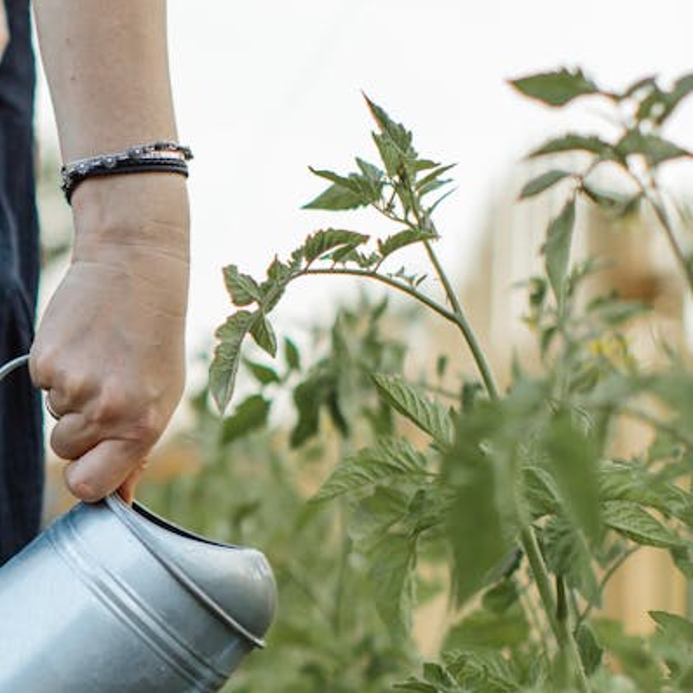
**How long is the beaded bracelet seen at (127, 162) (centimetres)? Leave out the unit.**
7

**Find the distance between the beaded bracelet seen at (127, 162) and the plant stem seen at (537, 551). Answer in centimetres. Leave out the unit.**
29

